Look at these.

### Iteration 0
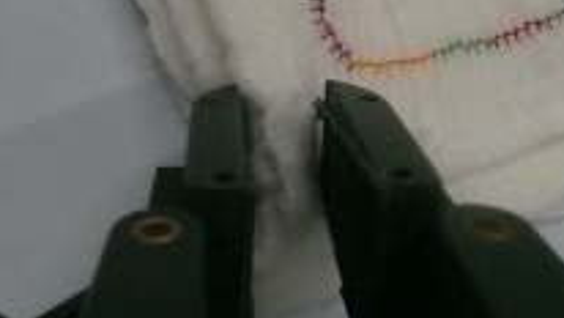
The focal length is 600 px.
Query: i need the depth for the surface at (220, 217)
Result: Somewhere near 7.3 centimetres.
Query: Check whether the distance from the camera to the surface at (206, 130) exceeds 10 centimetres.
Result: No
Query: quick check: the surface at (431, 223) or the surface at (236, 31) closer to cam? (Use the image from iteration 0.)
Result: The surface at (431, 223).

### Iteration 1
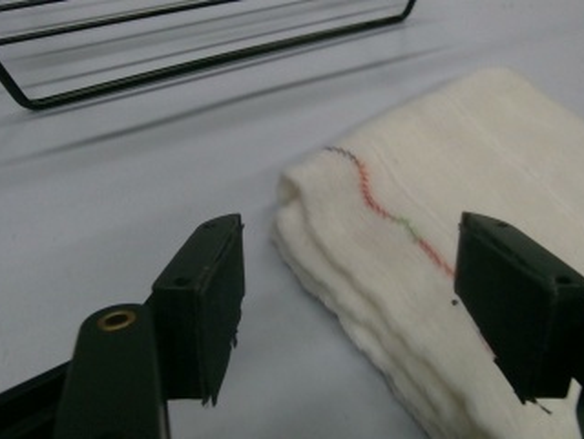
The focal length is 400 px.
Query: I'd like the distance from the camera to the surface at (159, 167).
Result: Its depth is about 16.6 centimetres.

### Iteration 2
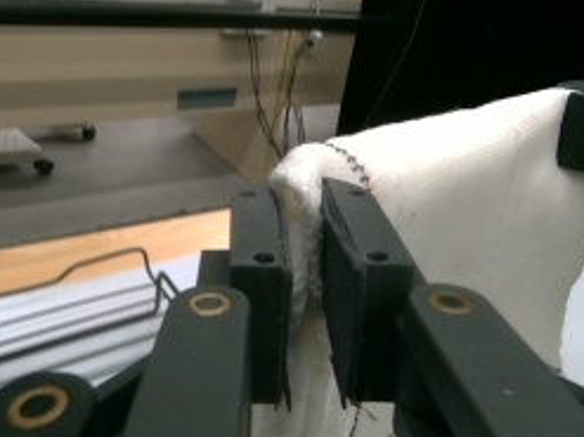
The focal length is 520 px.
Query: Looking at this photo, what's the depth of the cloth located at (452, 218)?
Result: Somewhere near 14.4 centimetres.
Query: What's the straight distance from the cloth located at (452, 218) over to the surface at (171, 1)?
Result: About 140.9 centimetres.
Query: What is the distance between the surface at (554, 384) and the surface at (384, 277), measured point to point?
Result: Around 2.4 centimetres, point to point.
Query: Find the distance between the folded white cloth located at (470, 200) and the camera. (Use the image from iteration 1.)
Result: It's 15.4 centimetres away.
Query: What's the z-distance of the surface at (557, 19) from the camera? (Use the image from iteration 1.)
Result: Maybe 24.6 centimetres.
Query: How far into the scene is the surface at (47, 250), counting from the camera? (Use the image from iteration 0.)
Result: 10.2 centimetres or so.
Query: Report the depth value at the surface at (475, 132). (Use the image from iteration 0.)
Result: It's about 10.9 centimetres away.
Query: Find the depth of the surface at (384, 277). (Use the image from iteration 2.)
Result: Roughly 7.5 centimetres.
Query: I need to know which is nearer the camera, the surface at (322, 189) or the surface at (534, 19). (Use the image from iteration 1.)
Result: The surface at (322, 189) is nearer.
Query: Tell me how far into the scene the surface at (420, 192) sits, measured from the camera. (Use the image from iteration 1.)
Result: Looks like 15.6 centimetres.
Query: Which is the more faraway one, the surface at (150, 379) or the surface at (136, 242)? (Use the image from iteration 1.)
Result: I'd go with the surface at (136, 242).
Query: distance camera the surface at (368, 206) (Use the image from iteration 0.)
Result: The surface at (368, 206) sits about 7.7 centimetres away.
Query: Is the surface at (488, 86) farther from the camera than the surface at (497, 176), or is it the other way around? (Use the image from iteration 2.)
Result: The surface at (488, 86) sits farther back.
